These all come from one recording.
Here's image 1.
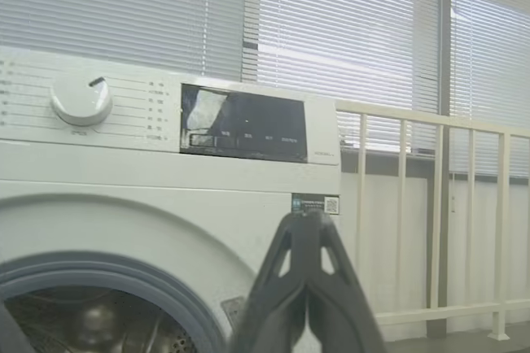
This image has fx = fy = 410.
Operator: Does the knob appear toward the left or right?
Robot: left
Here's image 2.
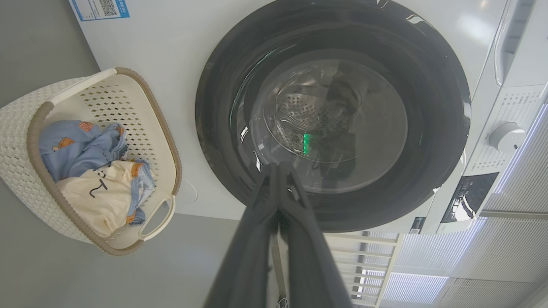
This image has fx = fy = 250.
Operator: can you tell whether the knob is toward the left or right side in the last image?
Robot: right
